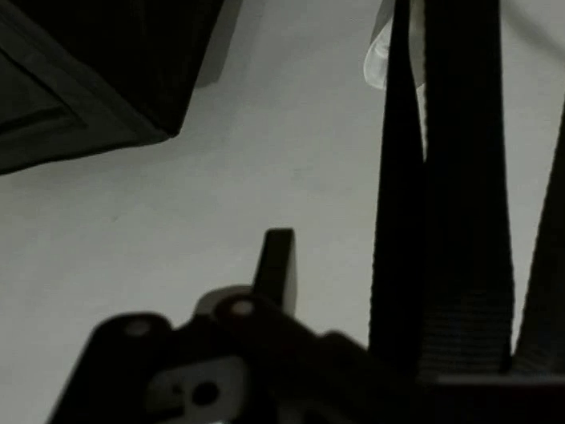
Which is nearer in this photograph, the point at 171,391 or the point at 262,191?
the point at 171,391

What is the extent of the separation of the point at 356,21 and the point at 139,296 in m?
0.47

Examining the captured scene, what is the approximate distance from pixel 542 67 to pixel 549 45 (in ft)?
0.10

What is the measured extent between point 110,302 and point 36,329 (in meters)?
0.15

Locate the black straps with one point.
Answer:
(466, 108)

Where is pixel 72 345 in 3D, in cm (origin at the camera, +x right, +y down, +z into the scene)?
(-28.5, 18.3, 85.1)

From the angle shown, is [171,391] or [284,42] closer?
[171,391]

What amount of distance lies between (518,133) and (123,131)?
493 millimetres

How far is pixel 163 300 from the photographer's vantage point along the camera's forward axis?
0.78 metres

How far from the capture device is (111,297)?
845 mm

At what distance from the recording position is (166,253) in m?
0.82

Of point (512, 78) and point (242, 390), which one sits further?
point (512, 78)

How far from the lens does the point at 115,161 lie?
98.7 centimetres

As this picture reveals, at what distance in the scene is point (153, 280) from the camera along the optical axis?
80.7cm

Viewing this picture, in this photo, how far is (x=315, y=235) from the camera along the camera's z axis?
0.68 metres

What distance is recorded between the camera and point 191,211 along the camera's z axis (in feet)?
2.70

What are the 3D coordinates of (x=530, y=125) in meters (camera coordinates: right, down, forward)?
(0.255, -0.089, 0.581)

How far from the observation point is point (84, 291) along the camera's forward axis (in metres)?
0.89
